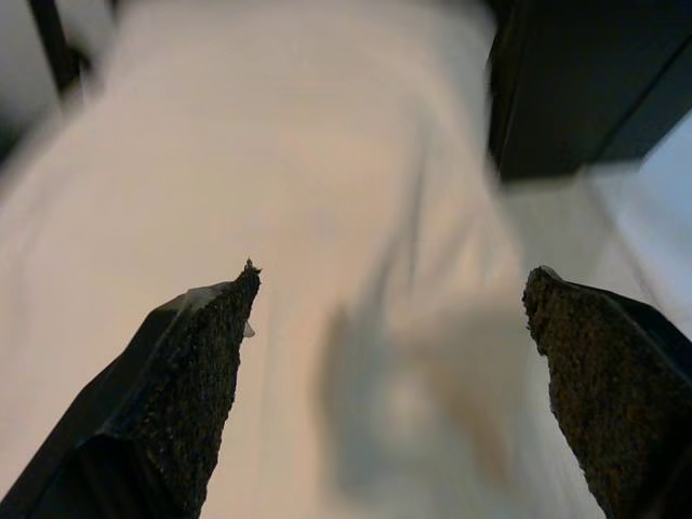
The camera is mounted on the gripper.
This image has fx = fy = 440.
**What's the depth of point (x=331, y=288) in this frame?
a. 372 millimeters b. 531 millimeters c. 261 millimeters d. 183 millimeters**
d. 183 millimeters

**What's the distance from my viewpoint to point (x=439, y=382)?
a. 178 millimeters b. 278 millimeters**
a. 178 millimeters

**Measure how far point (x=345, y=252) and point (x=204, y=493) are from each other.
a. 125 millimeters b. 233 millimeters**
a. 125 millimeters

